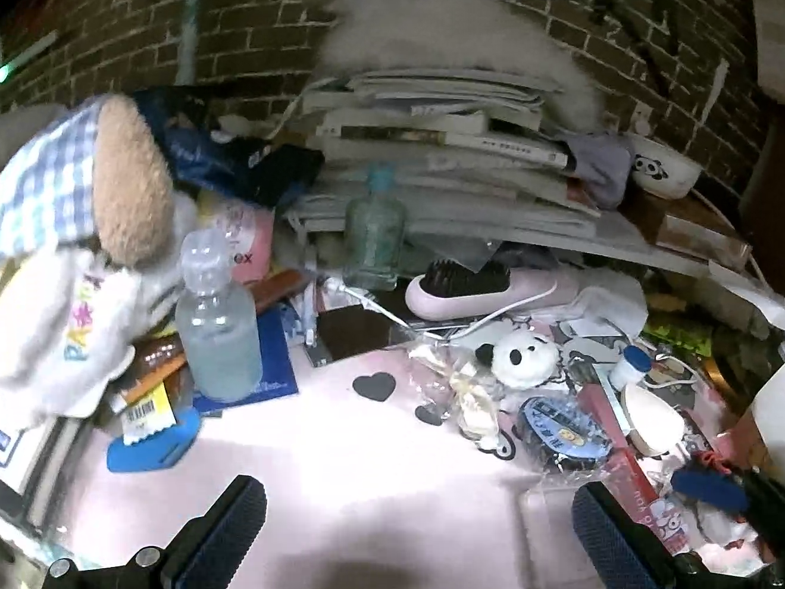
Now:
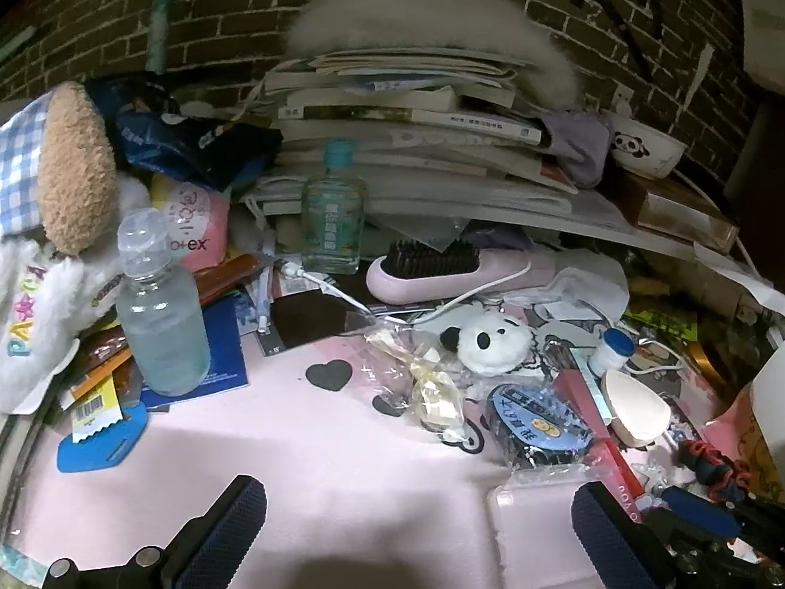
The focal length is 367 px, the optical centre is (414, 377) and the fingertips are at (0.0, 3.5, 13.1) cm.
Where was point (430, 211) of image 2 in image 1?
[464, 231]
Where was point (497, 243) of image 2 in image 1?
[526, 263]
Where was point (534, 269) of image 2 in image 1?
[559, 288]
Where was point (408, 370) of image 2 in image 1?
[448, 383]
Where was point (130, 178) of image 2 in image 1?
[180, 193]
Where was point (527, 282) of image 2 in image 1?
[553, 300]
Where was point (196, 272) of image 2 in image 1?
[244, 285]
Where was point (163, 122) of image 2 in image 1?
[212, 140]
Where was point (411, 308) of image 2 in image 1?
[447, 325]
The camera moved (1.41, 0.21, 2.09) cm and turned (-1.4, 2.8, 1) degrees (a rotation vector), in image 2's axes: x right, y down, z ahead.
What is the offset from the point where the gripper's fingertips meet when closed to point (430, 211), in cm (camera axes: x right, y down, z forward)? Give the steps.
Same point in image 1: (464, 231)
Lens distortion: too large to triangulate
Depth ≈ 28.4 cm
Right of the camera ≈ 1.3 cm
Down from the camera ≈ -13.9 cm
From the fingertips = (right, down, depth) − fingertips = (1.3, -13.9, 28.4) − (0.0, 3.5, 13.1) = (1.3, -17.4, 15.3) cm
Is that point where the fingertips would close? no
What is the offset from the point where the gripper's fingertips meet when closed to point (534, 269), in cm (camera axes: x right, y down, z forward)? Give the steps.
Same point in image 1: (559, 288)
Lens distortion: small
With the camera's turn undone = (559, 288) rotated by (1.4, -2.8, -1) degrees = (538, 278)
Shift in y = 278 − 269 = 9 px, too small to triangulate
Depth ≈ 32.4 cm
Right of the camera ≈ 11.3 cm
Down from the camera ≈ -10.2 cm
From the fingertips = (right, down, depth) − fingertips = (11.3, -10.2, 32.4) − (0.0, 3.5, 13.1) = (11.3, -13.7, 19.3) cm
Is that point where the fingertips would close? no
